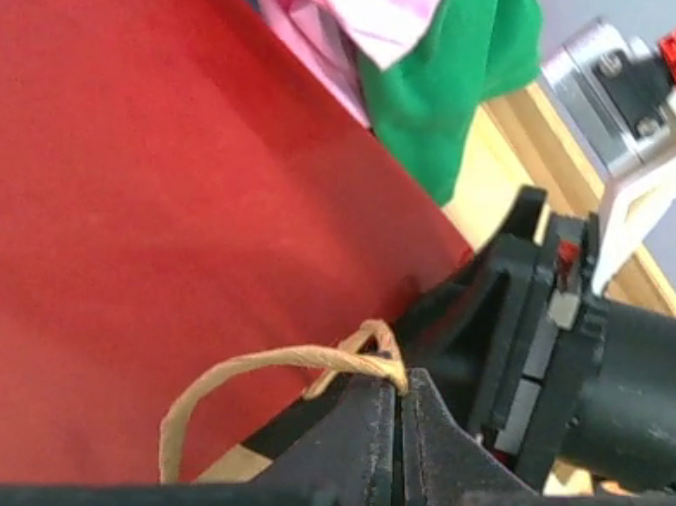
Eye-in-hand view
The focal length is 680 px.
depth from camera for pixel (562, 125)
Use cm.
Around 53.6 centimeters.
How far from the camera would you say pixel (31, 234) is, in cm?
Around 21.4 centimeters.
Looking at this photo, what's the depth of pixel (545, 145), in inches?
Around 21.5 inches.
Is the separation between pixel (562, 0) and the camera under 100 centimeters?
Yes.
